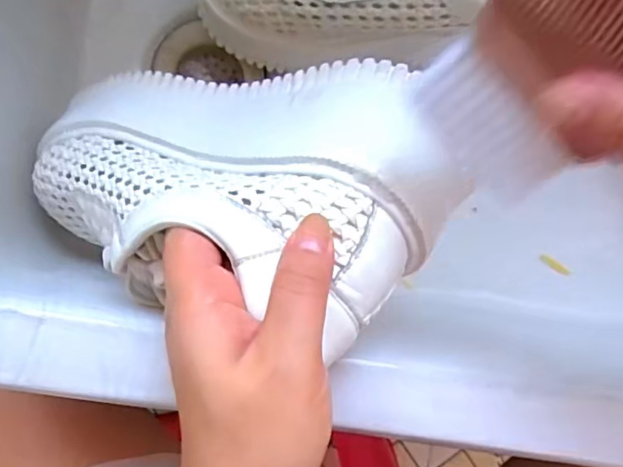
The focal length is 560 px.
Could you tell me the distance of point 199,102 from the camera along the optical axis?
0.959 ft

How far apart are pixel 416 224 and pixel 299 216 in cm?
5.0

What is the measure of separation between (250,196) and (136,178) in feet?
0.217

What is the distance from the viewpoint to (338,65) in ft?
0.846

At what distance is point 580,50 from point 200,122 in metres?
0.171

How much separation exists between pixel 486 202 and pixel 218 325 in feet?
0.988

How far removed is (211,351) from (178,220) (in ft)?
0.183

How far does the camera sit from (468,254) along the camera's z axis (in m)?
0.450

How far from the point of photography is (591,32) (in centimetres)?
17.8

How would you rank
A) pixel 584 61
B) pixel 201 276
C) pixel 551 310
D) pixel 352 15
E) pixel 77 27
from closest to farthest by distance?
pixel 584 61 < pixel 201 276 < pixel 352 15 < pixel 77 27 < pixel 551 310

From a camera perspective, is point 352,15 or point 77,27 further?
point 77,27

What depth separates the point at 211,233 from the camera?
213mm

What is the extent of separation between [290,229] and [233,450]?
0.275 feet

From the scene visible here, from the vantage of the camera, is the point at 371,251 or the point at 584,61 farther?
the point at 371,251

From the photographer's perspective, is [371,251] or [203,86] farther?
[203,86]

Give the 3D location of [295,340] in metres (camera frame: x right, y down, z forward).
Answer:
(-0.005, 0.036, 0.186)

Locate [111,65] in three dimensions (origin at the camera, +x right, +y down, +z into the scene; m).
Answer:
(-0.151, -0.125, 0.430)

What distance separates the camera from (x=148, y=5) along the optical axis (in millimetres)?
468

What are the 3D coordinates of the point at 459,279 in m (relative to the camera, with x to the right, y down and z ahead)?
(0.118, 0.038, 0.455)

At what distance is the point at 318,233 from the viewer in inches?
8.31

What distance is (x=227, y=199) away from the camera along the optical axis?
0.724 feet

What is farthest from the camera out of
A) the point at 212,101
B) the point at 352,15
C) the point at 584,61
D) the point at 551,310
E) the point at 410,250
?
the point at 551,310

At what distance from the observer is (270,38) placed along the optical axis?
37.9 cm
